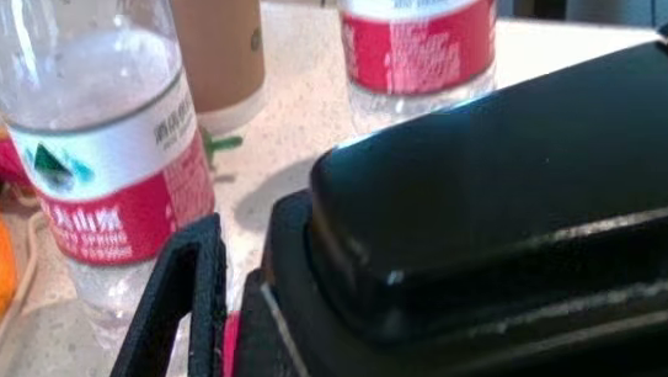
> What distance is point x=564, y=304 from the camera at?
Roughly 7.1 centimetres from the viewpoint.
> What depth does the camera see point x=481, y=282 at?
Around 7.1 centimetres.
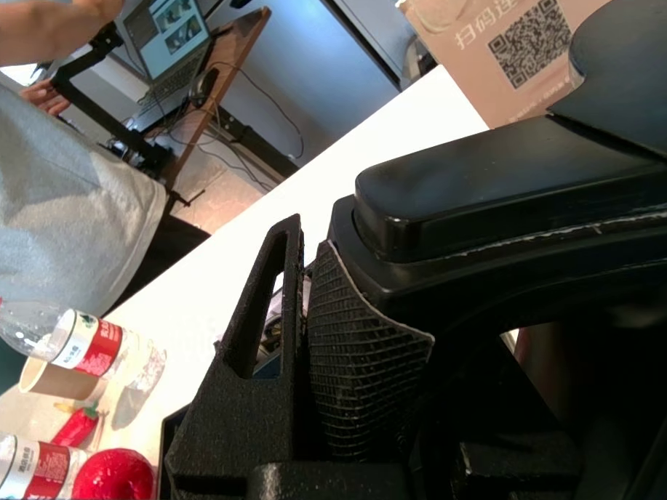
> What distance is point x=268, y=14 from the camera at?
Roughly 114.1 centimetres from the viewpoint.
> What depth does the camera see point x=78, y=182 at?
Around 82.2 centimetres.
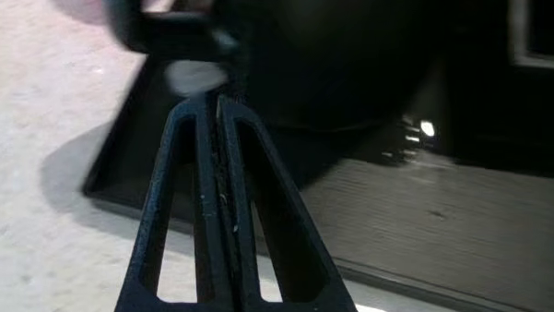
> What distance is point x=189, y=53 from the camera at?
Roughly 30.1 centimetres from the viewpoint.
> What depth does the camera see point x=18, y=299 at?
Around 27.8 centimetres.
